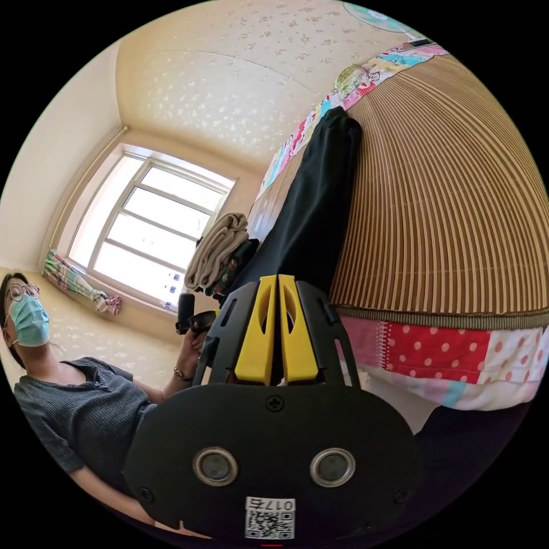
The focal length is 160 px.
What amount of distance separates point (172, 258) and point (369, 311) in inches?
96.61

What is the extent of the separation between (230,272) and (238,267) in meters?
0.05

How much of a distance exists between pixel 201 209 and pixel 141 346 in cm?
206.5

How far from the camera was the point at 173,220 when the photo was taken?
6.707 feet

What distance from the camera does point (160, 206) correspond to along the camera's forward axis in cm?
196.0

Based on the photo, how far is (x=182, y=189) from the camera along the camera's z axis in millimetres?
2093

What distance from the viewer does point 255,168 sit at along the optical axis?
7.225 feet

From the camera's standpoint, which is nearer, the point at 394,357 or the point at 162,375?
the point at 394,357

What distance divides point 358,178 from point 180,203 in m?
2.61

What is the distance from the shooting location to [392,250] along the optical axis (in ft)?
0.65

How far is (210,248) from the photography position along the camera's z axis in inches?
30.22

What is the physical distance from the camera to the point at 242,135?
1643 millimetres

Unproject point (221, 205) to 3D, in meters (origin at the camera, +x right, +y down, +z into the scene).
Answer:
(-0.823, -1.107, 2.176)

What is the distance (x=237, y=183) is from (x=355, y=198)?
7.924 feet

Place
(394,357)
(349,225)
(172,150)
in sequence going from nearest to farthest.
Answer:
(394,357) < (349,225) < (172,150)

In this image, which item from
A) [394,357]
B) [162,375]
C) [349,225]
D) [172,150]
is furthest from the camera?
[172,150]

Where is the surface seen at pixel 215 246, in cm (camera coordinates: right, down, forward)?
(-31.3, -17.2, 79.3)

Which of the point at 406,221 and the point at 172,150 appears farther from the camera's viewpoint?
the point at 172,150

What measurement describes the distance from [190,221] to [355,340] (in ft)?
8.48

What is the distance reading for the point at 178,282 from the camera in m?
2.02

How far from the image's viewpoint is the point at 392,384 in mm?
168

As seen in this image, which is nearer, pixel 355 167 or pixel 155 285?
pixel 355 167

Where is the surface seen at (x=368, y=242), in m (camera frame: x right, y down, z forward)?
(0.158, -0.063, 0.247)
